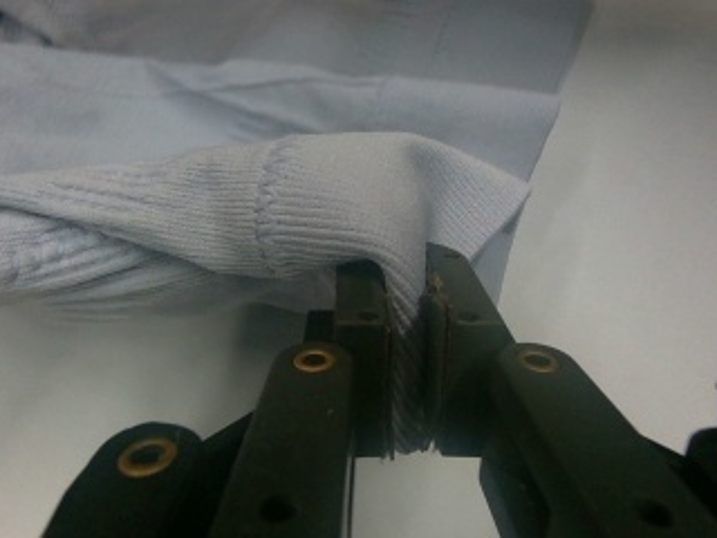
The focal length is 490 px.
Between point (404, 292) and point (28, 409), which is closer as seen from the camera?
point (404, 292)

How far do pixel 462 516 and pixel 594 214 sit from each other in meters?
0.12

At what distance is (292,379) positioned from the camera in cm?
6.9

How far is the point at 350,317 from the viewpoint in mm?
81

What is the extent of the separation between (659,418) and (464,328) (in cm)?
12.5

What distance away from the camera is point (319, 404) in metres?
0.06

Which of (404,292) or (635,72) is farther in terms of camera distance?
(635,72)

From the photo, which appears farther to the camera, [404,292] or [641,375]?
[641,375]

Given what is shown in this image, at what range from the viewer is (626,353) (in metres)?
0.17

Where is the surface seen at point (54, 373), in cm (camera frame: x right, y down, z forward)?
(-11.7, 4.0, 18.4)

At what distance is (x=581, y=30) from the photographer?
22.7cm

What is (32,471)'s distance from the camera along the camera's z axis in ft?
0.56

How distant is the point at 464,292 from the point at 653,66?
0.641ft

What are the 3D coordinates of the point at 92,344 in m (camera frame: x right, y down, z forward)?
(-0.104, 0.029, 0.188)

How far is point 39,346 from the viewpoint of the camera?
0.19m

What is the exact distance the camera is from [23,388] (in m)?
0.18

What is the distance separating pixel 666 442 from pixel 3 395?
239 millimetres

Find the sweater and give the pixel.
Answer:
(213, 211)
